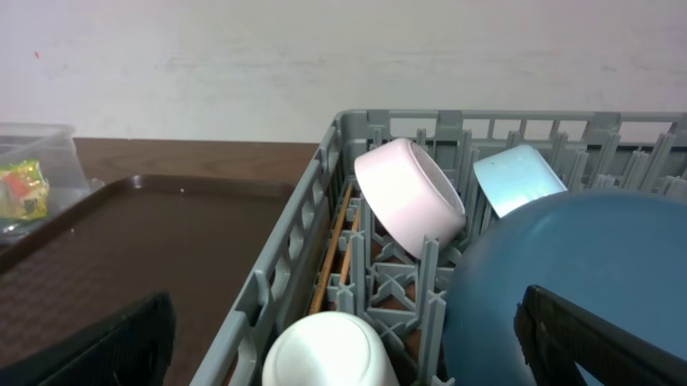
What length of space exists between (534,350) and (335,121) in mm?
379

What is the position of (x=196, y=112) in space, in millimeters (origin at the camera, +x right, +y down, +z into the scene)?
(-265, -147, 642)

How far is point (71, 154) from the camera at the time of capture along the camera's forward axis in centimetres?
45.4

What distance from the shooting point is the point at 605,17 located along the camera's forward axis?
0.472 metres

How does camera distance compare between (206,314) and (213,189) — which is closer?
(206,314)

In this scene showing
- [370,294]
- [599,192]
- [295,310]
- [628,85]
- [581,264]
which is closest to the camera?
[581,264]

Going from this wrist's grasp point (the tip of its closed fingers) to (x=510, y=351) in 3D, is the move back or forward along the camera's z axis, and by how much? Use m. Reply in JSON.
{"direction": "forward", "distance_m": 0.057}

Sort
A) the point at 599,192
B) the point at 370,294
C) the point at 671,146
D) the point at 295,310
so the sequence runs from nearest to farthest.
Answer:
1. the point at 599,192
2. the point at 295,310
3. the point at 370,294
4. the point at 671,146

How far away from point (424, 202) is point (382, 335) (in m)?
0.107

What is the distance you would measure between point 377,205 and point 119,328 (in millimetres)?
224

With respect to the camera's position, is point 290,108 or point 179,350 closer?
point 179,350

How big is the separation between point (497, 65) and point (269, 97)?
0.369 metres

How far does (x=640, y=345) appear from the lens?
6.3cm

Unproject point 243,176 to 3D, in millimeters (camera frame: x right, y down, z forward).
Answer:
(-149, -23, 534)

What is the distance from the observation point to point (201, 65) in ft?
1.965

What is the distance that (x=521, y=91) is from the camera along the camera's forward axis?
53.2cm

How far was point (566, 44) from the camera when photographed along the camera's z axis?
1.620 feet

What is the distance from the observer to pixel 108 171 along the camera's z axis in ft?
1.862

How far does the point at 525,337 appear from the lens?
92 mm

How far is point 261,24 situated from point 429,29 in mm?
261

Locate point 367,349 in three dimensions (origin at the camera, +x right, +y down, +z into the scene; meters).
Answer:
(0.013, 0.072, 0.160)

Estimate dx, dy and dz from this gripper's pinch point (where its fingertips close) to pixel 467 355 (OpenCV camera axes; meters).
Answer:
(0.064, 0.048, 0.079)

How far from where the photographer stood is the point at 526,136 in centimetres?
48.7

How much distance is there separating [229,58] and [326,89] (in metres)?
0.173

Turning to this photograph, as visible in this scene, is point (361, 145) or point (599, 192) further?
point (361, 145)

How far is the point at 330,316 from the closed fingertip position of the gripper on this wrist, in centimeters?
8.6

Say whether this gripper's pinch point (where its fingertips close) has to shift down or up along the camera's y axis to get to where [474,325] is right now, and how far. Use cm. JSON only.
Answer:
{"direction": "down", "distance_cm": 3.3}
